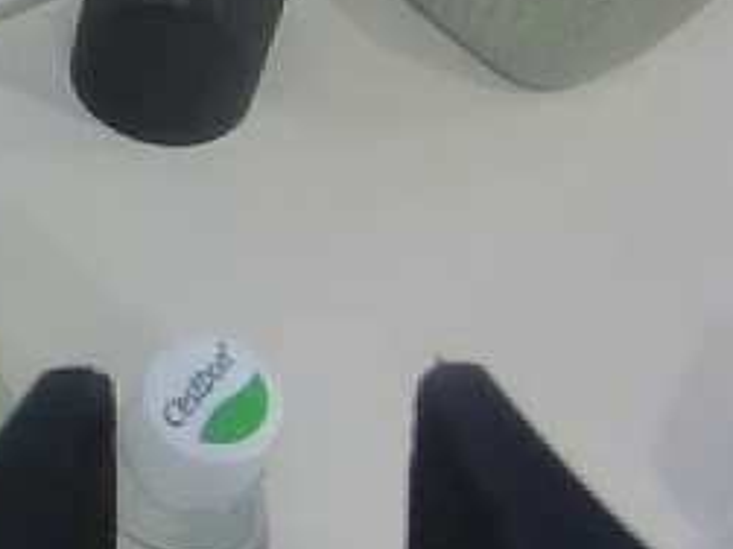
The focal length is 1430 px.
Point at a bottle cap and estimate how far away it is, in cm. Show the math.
Location: (200, 433)
Endpoints: (172, 503), (235, 343)
Span in pixels = sqrt((235 - 172)^2 + (503 - 343)^2) = 172 px
Real span ≈ 3.5 cm
Depth = focal length * real span / span in pixels = 1430 * 3.5 / 172 = 29.1 cm
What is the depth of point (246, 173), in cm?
58.9
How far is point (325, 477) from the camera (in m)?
0.496
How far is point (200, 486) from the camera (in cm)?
29.0
